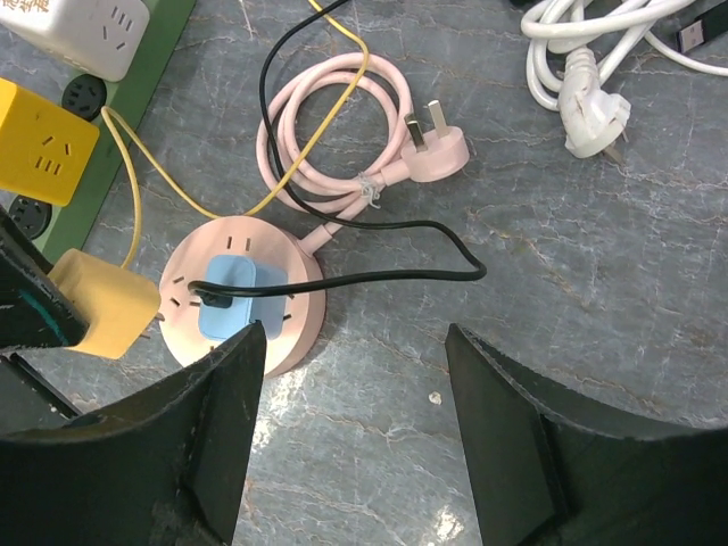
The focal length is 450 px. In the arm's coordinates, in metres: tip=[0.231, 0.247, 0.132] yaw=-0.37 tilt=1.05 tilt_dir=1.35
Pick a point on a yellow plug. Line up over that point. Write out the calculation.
Yellow plug: pixel (47, 142)
Going straight down, the gripper lands at: (407, 341)
Gap right in the image ≈ -0.209 m
Gap up in the image ≈ 0.121 m
Image right, in the arm's axes = (cos(yaw), sin(yaw)) = (cos(-0.37), sin(-0.37)) = (0.932, -0.362)
Image up, in the arm's axes = (-sin(yaw), cos(yaw)) = (0.362, 0.932)
Move = gap right × image right + gap up × image up = -0.209 × (0.932, -0.362) + 0.121 × (0.362, 0.932) = (-0.151, 0.188) m
Goal = tip + move = (0.231, 0.247) + (-0.151, 0.188) = (0.080, 0.435) m
Distance to move = √((-0.151)² + 0.188²) = 0.241 m
Lined up before the move (within 0.02 m)? 0.241 ≥ 0.02, so no
